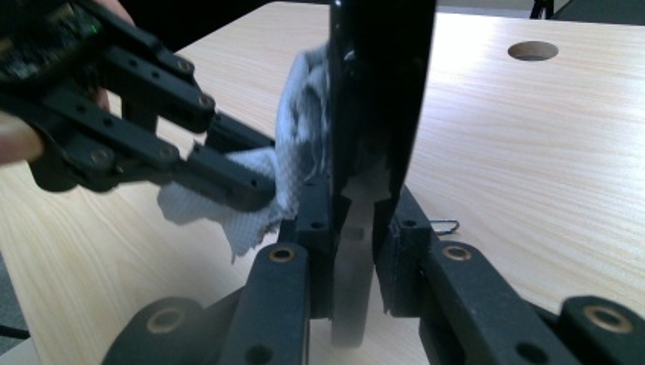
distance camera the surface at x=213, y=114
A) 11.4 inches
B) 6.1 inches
B

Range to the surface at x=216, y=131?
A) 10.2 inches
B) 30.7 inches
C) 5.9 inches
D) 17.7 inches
C

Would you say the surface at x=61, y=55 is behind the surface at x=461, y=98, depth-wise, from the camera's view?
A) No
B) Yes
A

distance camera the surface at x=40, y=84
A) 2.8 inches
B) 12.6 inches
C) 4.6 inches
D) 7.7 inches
C

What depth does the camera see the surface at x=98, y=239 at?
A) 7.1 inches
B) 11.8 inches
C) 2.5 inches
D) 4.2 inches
B

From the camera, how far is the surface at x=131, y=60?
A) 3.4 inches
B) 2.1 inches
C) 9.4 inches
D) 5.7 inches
D

